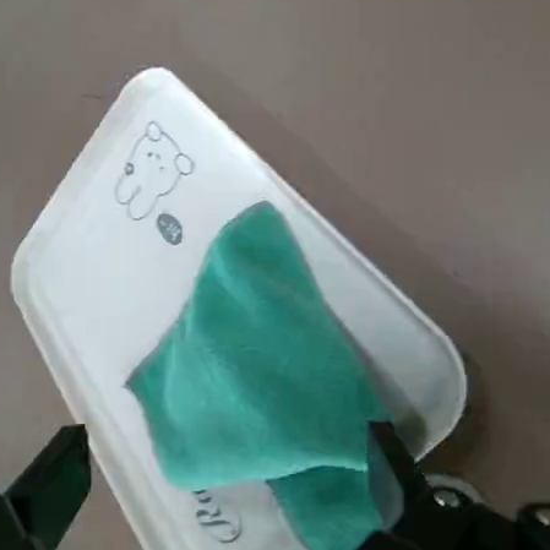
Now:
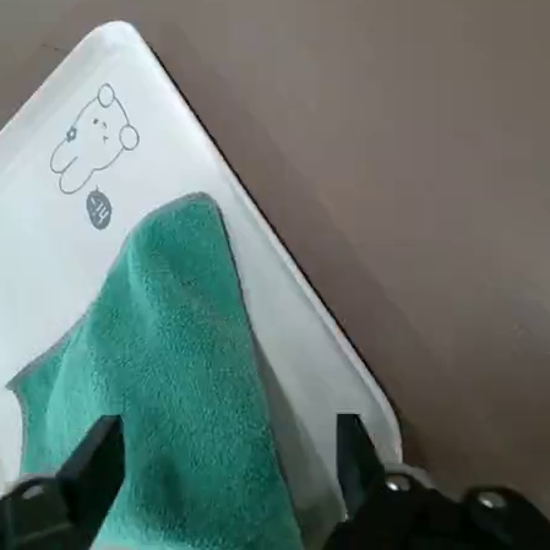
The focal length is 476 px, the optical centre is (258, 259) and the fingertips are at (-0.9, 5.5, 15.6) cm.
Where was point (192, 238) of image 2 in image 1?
[267, 239]
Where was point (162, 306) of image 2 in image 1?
[259, 296]
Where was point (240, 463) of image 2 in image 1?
[349, 397]
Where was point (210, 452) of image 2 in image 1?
[323, 394]
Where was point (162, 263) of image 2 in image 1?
[247, 263]
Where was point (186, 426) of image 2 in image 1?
[300, 380]
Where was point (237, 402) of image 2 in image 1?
[336, 355]
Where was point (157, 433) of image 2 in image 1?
[276, 390]
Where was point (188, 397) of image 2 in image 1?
[295, 359]
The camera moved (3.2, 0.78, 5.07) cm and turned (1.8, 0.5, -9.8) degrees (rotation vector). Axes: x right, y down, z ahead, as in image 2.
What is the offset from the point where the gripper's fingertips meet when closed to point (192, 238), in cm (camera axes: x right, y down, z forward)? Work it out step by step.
Same point in image 1: (267, 239)
Lens distortion: small
With the camera's turn undone = (267, 239) rotated by (-1.8, -0.5, 9.8) degrees = (265, 255)
Shift in x = 265 - 192 = 73 px
Pixels from centre = 265 - 258 = 7 px
Depth = (focal length × move right - pixels from centre × move ahead) / shift = (476 × 3.2 - 7 × 5.07) / 73 = (1523.2 - 35.49) / 73 = 1487.71 / 73 = 20.4 cm
Right of the camera = (x - centre x) × depth / focal length = (192 - 258) × 20.4 / 476 = -2.8 cm
Down from the camera = (y - centre y) × depth / focal length = (238 - 259) × 20.4 / 476 = -0.9 cm
Offset = (right, down, depth) - fingertips = (-2.8, -0.9, 20.4) - (-0.9, 5.5, 15.6) = (-1.9, -6.4, 4.8) cm
Between the fingers? no
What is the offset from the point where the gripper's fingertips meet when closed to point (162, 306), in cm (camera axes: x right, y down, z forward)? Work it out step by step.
Same point in image 1: (259, 296)
Lens distortion: small
With the camera's turn undone = (259, 296) rotated by (-1.8, -0.5, 9.8) degrees = (247, 310)
Shift in x = 247 - 162 = 85 px
Pixels from centre = 247 - 258 = -11 px
Depth = (focal length × move right - pixels from centre × move ahead) / shift = (476 × 3.2 - (-11) × 5.07) / 85 = (1523.2 - (-55.77)) / 85 = 1578.97 / 85 = 18.6 cm
Right of the camera = (x - centre x) × depth / focal length = (162 - 258) × 18.6 / 476 = -3.8 cm
Down from the camera = (y - centre y) × depth / focal length = (306 - 259) × 18.6 / 476 = 1.8 cm
Offset = (right, down, depth) - fingertips = (-3.8, 1.8, 18.6) - (-0.9, 5.5, 15.6) = (-2.9, -3.7, 3.0) cm
Between the fingers? no
